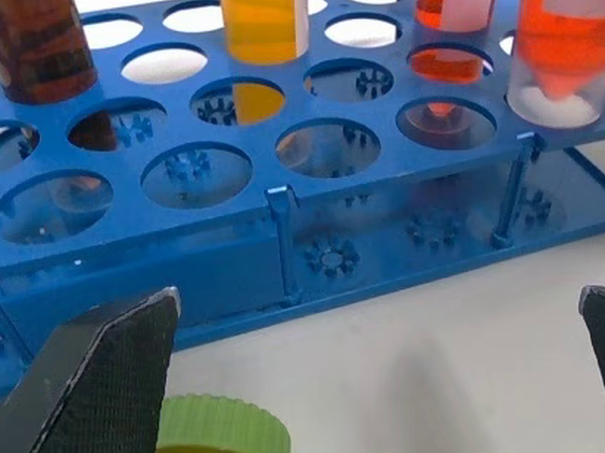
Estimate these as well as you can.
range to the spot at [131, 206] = 145 mm.
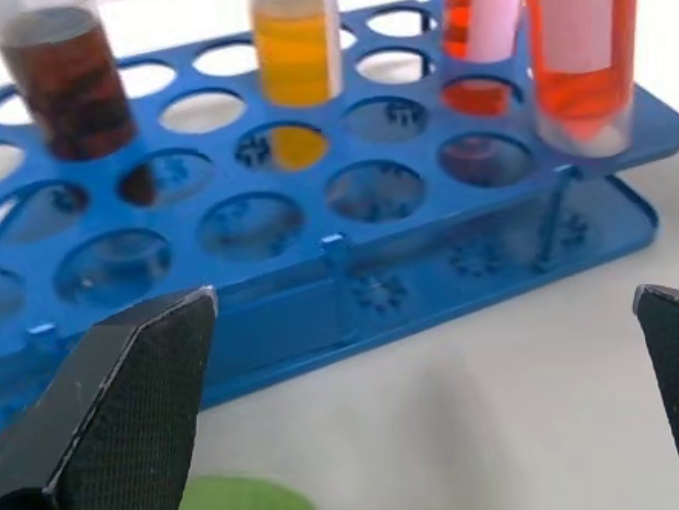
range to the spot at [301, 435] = 162 mm.
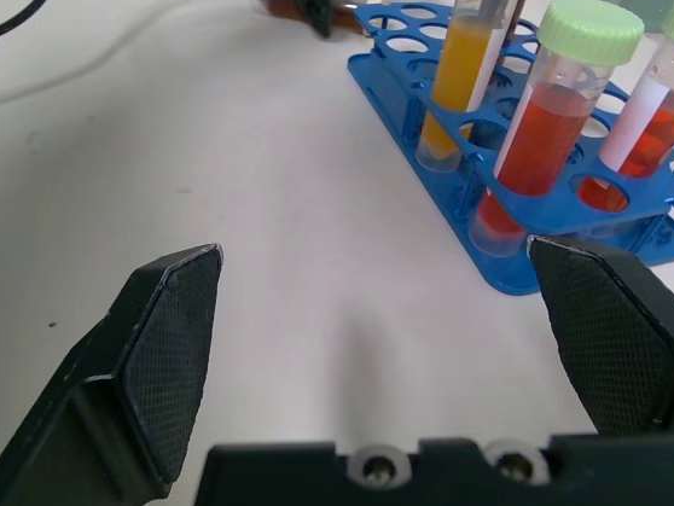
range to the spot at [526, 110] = 187 mm.
